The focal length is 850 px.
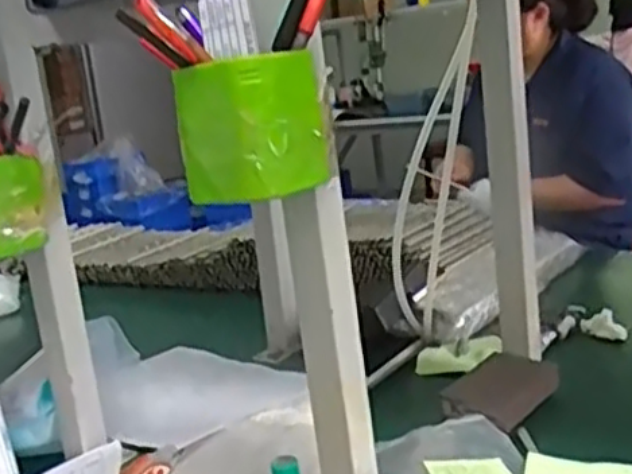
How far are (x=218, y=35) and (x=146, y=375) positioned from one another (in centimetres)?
59.1

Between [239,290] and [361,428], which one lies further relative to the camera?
[239,290]

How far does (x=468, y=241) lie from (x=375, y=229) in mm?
142

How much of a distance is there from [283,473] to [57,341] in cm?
27.4

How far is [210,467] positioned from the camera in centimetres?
78.1

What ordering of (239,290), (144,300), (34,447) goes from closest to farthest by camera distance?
(34,447) → (239,290) → (144,300)

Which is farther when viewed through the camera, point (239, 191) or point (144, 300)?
point (144, 300)

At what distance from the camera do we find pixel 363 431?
618mm

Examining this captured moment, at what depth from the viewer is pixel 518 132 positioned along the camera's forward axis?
33.98 inches

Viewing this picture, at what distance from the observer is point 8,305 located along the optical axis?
1511 mm

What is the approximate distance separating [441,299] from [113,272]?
0.745 m

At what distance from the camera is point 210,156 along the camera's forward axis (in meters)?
0.512

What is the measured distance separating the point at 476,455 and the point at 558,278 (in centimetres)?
61.3

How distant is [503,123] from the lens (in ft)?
2.827

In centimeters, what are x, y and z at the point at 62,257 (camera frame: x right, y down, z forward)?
(-22.5, 1.9, 75.1)

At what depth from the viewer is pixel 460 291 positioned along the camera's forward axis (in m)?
1.129

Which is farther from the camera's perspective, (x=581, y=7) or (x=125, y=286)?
(x=581, y=7)

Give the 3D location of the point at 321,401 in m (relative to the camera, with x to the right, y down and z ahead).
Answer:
(0.004, 0.120, 0.622)

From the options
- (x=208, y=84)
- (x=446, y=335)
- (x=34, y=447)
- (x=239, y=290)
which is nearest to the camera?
(x=208, y=84)

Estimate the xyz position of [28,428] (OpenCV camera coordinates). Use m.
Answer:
(-0.274, 0.184, 0.806)

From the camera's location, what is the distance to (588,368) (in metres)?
0.935

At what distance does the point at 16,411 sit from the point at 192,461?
18.5 cm

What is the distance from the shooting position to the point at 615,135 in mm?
1910
